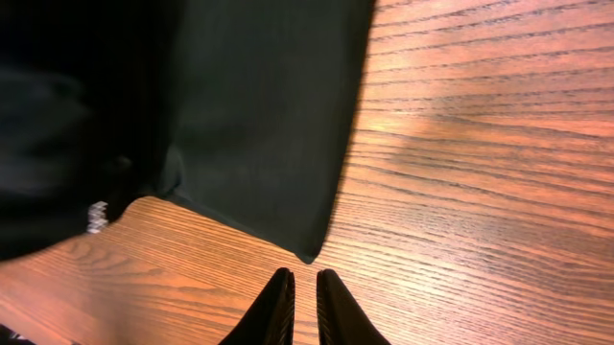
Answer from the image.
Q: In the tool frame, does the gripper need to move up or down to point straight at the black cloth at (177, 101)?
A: up
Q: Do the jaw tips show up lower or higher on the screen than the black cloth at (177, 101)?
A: lower
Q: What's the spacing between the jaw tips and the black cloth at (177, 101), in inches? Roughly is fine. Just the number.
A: 7
